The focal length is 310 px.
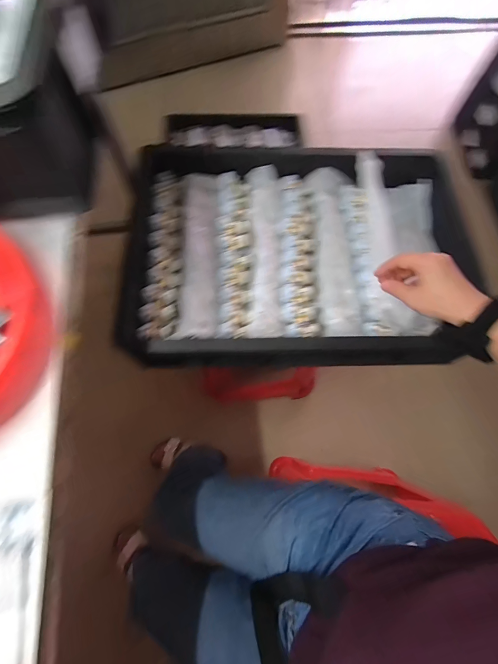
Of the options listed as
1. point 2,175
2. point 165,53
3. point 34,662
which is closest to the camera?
point 34,662

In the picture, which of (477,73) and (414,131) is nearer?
(477,73)

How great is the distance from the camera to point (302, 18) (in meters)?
1.90

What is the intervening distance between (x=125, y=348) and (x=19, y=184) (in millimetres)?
244

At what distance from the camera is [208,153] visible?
0.58 metres

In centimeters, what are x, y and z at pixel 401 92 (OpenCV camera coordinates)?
(77.7, -122.0, 160.0)

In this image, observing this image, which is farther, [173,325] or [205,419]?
[205,419]

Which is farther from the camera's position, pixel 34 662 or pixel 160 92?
pixel 160 92

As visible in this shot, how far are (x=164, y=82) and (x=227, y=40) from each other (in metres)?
0.41

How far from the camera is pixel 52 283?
31.4 centimetres

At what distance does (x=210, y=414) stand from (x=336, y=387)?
423 mm

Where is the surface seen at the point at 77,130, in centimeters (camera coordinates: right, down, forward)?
(-18.3, -21.5, 33.8)

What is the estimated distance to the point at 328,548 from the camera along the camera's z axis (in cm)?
38.1

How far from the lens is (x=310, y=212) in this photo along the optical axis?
582 millimetres

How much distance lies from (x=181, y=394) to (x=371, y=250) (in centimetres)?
71.6

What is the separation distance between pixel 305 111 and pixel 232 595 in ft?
6.13

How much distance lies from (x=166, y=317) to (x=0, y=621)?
0.38 metres

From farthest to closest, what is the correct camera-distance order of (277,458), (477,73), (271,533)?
(477,73), (277,458), (271,533)

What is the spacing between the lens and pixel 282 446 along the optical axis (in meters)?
0.98

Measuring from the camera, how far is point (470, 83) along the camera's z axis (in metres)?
1.31

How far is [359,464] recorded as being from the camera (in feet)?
3.23

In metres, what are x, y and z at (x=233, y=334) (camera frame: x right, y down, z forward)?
(-0.025, 0.005, 0.495)

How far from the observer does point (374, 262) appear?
0.53 meters
